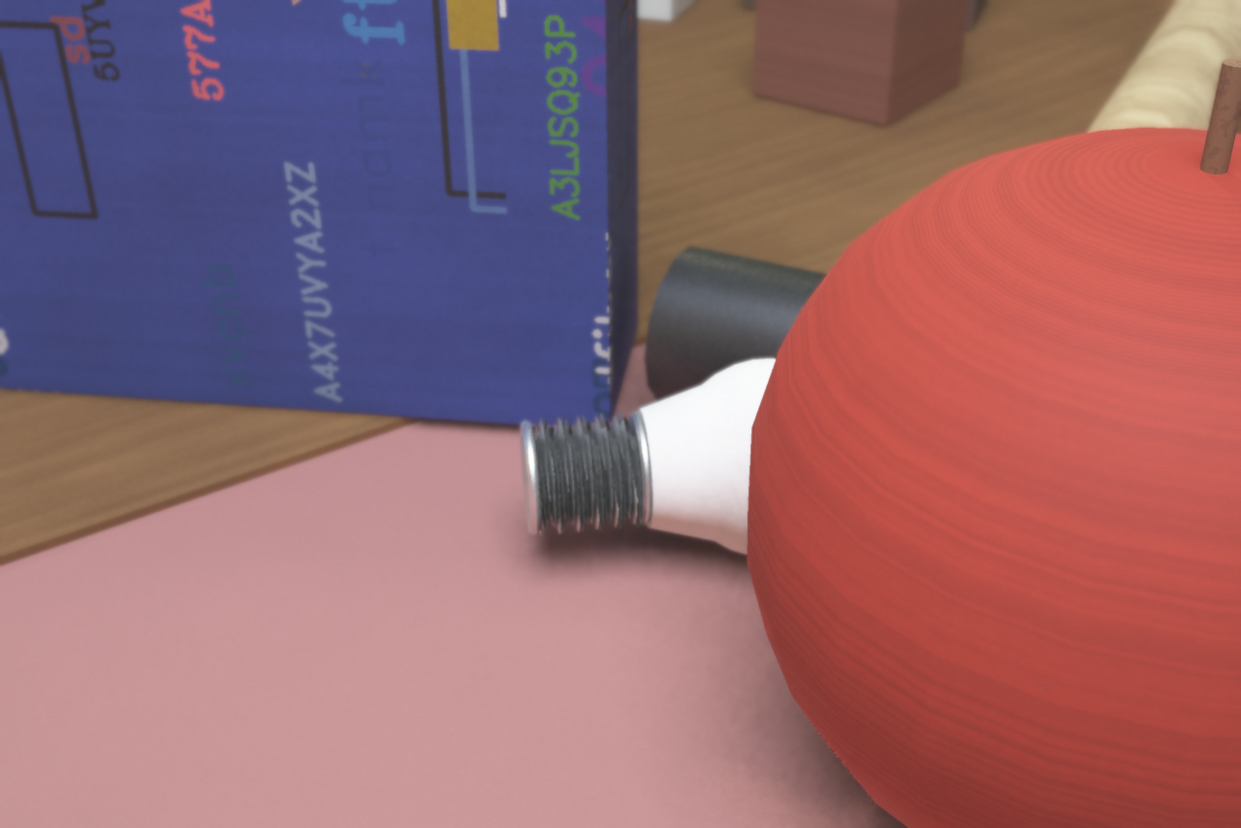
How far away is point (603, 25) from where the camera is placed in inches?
8.14

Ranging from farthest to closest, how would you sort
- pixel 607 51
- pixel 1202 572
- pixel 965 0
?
pixel 965 0
pixel 607 51
pixel 1202 572

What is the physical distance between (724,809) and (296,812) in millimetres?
51

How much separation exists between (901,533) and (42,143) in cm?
16.0

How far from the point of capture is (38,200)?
234 millimetres

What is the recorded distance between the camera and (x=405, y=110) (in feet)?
0.713

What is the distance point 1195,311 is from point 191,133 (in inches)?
6.14

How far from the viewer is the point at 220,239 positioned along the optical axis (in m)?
0.233

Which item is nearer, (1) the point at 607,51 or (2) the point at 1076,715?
(2) the point at 1076,715

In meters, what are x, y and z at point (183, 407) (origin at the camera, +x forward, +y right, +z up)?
(0.250, -0.074, 0.001)

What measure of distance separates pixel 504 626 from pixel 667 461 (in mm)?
32

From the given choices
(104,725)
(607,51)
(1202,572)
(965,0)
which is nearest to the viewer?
(1202,572)

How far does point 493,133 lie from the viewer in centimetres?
21.7

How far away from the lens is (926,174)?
337mm

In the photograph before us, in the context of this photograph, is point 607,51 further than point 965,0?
No

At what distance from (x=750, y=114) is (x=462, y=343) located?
15.9 centimetres

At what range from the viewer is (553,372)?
23.7 centimetres

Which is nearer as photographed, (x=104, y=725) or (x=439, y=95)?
(x=104, y=725)

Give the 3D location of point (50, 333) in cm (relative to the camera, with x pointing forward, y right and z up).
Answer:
(24.7, -9.6, 1.4)

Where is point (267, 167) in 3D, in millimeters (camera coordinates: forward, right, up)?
(225, -54, 38)

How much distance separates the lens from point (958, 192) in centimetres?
14.7

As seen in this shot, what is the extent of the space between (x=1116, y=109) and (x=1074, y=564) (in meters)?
0.209

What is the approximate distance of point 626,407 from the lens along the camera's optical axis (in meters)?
0.252
